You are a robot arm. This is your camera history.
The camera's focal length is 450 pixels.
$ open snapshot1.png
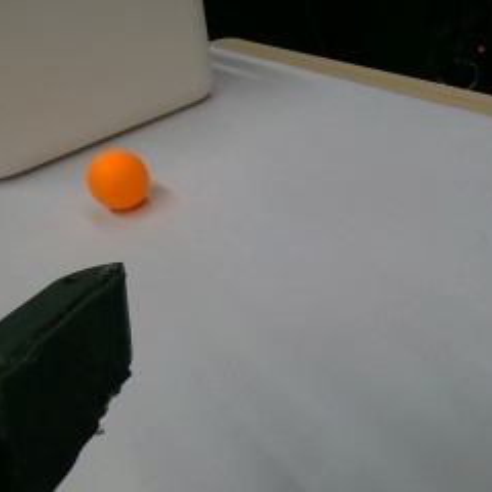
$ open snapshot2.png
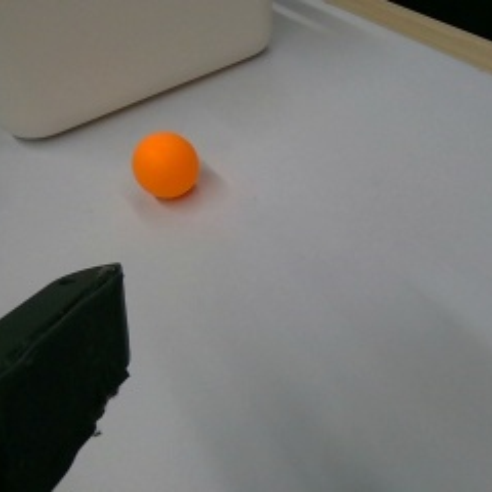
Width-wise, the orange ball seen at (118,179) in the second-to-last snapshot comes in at 4.2 centimeters.
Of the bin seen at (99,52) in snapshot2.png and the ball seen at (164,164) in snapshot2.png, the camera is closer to the ball.
